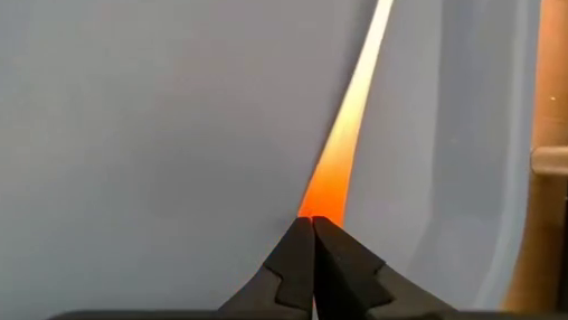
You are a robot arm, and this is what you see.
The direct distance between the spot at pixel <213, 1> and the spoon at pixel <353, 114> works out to 5.8cm.
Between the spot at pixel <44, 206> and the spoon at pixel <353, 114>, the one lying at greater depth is the spoon at pixel <353, 114>.
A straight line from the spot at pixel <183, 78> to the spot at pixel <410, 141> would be 8.1cm long.
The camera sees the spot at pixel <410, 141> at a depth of 13.1cm.
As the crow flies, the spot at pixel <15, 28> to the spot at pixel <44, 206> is 4.8cm.
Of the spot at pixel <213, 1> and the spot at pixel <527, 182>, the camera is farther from the spot at pixel <527, 182>.
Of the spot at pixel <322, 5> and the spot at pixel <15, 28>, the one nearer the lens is the spot at pixel <15, 28>.
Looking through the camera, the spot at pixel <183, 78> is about 11.0cm away.
